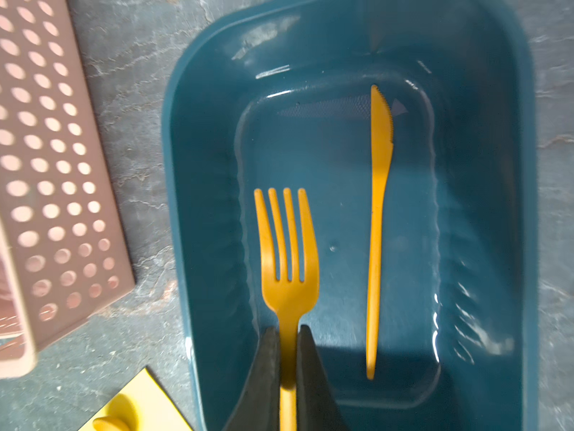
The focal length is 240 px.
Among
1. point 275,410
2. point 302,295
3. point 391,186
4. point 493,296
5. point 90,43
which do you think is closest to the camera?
point 275,410

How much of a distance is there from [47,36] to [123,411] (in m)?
0.316

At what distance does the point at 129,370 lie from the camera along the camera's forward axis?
9.45 inches

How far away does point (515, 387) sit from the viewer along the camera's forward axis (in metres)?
0.108

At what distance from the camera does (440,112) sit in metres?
0.143

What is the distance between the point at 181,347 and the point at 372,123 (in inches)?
9.30

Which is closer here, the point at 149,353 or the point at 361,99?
the point at 361,99

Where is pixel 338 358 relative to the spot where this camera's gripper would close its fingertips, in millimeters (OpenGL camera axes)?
(40, -54, -91)

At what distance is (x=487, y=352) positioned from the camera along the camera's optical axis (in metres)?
0.124

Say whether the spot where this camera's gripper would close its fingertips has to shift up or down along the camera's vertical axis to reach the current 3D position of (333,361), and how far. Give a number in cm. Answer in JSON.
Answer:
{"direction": "down", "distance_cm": 5.7}

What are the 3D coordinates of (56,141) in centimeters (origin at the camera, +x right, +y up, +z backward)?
(-16.7, 5.0, -17.4)

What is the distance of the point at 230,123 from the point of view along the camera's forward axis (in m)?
0.166

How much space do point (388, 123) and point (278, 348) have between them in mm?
142

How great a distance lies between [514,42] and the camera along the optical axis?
8.8cm

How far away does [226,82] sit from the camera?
0.460 ft

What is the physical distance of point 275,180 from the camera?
0.587ft

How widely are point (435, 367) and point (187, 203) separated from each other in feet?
0.630

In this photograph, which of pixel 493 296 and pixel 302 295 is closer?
pixel 302 295

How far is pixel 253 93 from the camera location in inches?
6.41

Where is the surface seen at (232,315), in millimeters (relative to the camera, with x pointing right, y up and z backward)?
(-38, -65, -172)

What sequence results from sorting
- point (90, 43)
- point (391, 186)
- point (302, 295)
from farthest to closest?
point (90, 43)
point (391, 186)
point (302, 295)

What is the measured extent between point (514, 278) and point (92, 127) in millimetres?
298

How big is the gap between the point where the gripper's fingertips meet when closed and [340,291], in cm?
9.3

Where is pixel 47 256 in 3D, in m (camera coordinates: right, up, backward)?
(-0.155, -0.025, -0.157)

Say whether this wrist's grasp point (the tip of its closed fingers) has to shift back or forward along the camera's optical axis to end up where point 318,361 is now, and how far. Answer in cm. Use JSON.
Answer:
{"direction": "back", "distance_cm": 2.1}

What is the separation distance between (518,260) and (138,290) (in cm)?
26.8

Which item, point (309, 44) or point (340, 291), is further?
point (340, 291)
